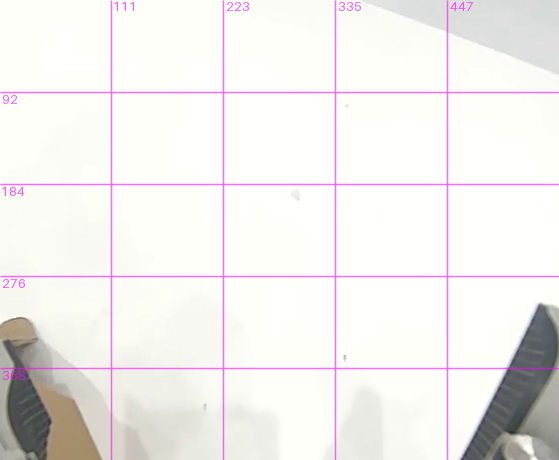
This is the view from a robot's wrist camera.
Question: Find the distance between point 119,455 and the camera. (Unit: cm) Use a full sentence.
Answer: The depth of point 119,455 is 21.8 centimetres.

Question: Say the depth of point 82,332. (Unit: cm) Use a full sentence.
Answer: The estimated depth of point 82,332 from the camera is 24.9 centimetres.

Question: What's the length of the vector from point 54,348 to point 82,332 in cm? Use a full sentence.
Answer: The segment joining point 54,348 and point 82,332 has a length of 1.7 centimetres.

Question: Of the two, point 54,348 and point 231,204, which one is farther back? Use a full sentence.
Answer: Between point 54,348 and point 231,204, the one lying at greater depth is point 231,204.

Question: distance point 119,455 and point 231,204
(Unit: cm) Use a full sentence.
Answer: The segment joining point 119,455 and point 231,204 has a length of 15.5 centimetres.

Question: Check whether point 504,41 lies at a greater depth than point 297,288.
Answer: Yes.

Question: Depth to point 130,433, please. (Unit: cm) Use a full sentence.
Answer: Point 130,433 has a depth from the camera of 22.4 centimetres.

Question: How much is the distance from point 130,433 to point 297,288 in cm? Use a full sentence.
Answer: Point 130,433 and point 297,288 are 11.8 centimetres apart.

